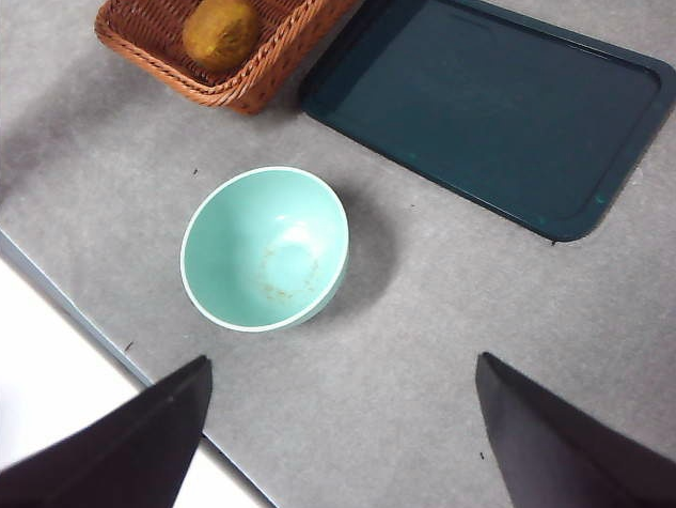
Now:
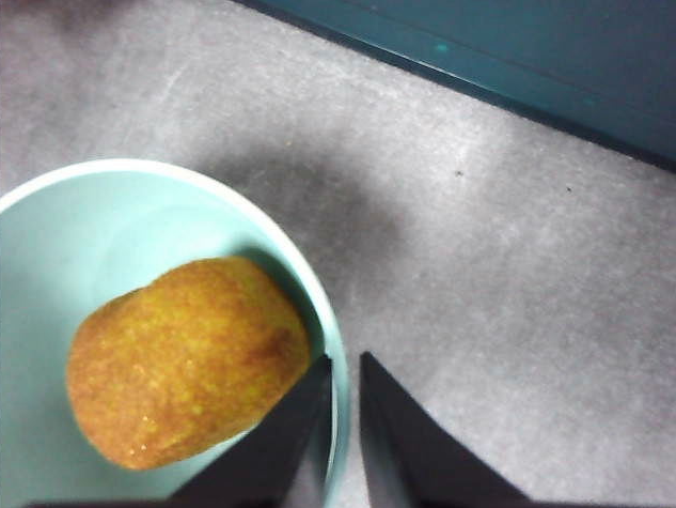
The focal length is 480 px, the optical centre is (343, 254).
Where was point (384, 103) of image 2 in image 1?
[387, 175]
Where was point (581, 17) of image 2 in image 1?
[470, 152]
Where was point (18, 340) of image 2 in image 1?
[224, 231]
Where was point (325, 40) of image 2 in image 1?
[367, 148]
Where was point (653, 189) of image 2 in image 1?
[490, 221]
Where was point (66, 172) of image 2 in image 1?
[267, 168]
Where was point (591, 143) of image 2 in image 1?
[468, 200]
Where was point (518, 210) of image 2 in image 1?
[434, 222]
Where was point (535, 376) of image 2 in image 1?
[430, 290]
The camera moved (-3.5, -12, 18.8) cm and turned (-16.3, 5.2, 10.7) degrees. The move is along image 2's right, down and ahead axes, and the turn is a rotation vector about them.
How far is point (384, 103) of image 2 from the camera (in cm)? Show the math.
In image 1: (387, 175)
Lens distortion: small
Corrected for the turn = (387, 175) rotated by (16.3, -5.2, -10.7) degrees = (315, 21)
Parallax in y = 21 - 103 = -82 px
Pixels from centre = 21 - 254 = -233 px
Depth = (focal length * move down - pixels from centre * move ahead) / parallax = (480 * (-12) - (-233) * 18.8) / (-82) = (-5760 - (-4380.4)) / (-82) = -1379.6 / (-82) = 16.8 cm
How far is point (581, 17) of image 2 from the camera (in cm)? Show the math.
In image 1: (470, 152)
Lens distortion: small
Corrected for the turn = (470, 152) rotated by (16.3, -5.2, -10.7) degrees = (400, -21)
Parallax in x = 400 - 581 = -181 px
Pixels from centre = 400 - 343 = 57 px
Depth = (focal length * move right - pixels from centre * move ahead) / parallax = (480 * (-3.5) - 57 * 18.8) / (-181) = (-1680 - 1071.6) / (-181) = -2751.6 / (-181) = 15.2 cm
